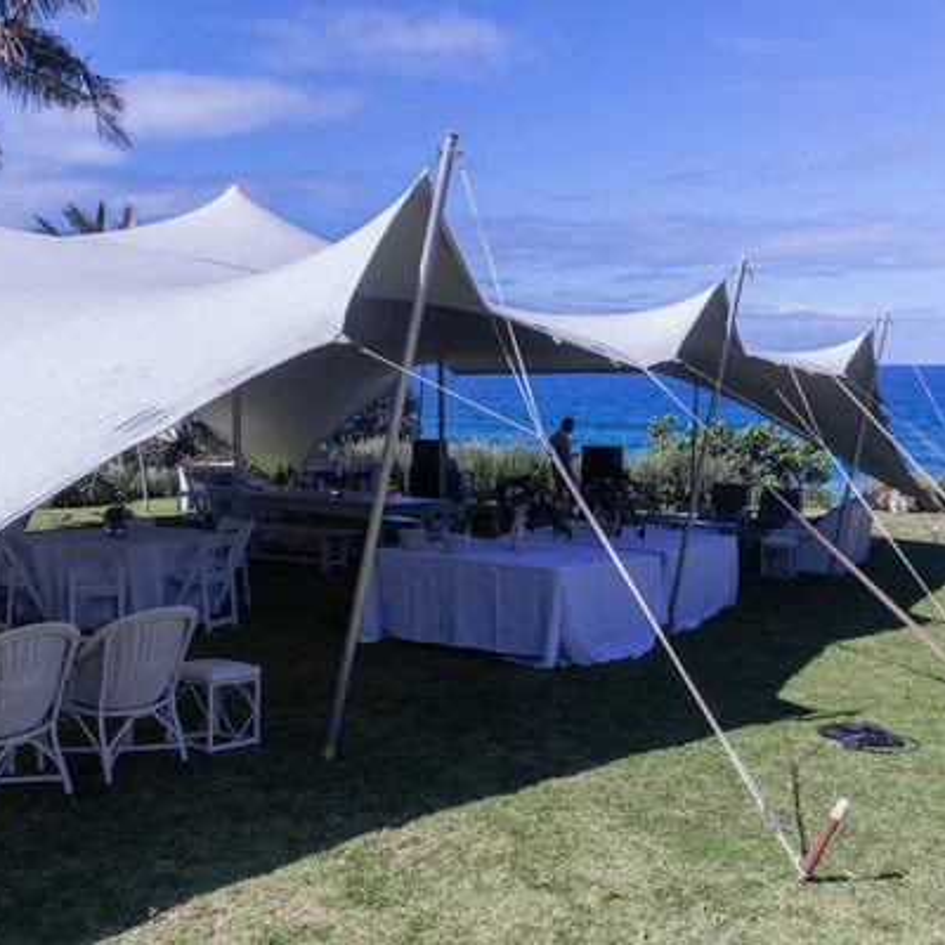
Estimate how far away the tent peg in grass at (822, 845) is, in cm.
399.4
